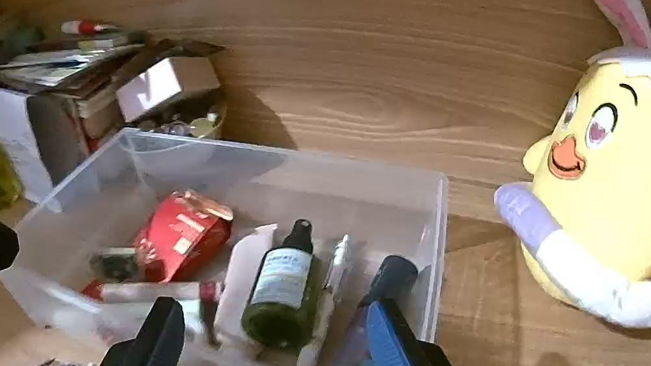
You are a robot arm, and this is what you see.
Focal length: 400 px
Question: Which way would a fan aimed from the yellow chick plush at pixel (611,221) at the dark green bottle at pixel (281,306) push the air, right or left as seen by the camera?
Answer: left

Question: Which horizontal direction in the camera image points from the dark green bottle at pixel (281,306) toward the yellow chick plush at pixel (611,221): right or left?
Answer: right

